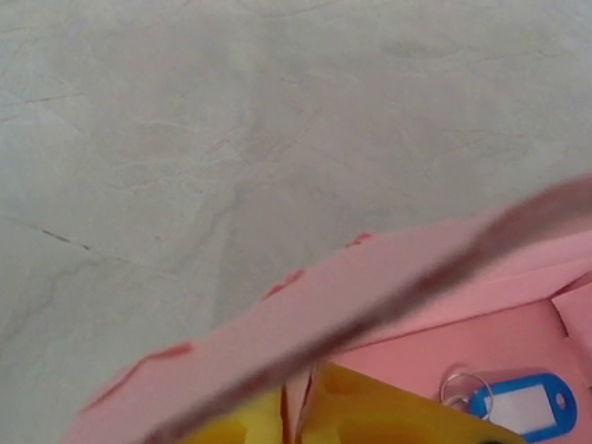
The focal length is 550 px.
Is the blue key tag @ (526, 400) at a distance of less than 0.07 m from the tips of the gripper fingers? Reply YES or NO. NO
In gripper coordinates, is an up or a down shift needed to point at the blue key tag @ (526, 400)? down
